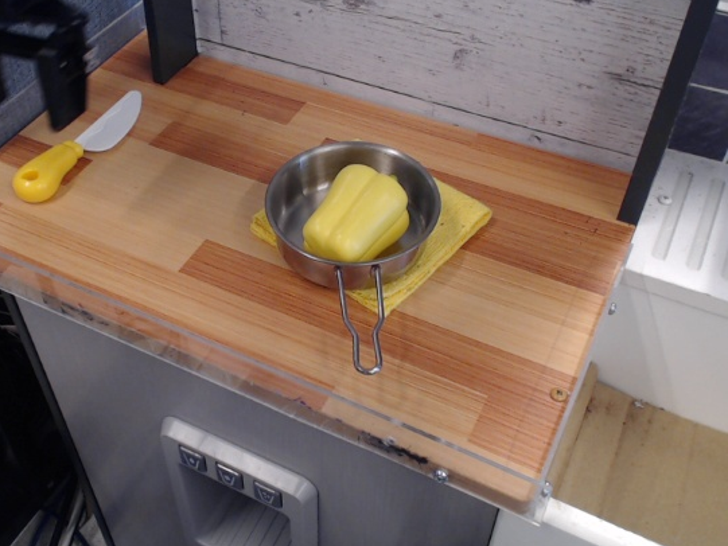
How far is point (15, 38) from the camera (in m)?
0.444
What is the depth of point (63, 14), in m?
0.426
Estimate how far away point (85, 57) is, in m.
0.430
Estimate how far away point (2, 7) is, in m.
0.421
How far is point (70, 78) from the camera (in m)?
0.440
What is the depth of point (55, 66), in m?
0.428
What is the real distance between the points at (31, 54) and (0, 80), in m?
0.055
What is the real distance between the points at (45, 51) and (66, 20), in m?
0.020
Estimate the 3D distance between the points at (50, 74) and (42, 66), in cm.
0.6
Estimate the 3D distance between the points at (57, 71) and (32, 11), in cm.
3.4
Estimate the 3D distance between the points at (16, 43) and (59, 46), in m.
0.030
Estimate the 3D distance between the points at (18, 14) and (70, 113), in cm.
6.1
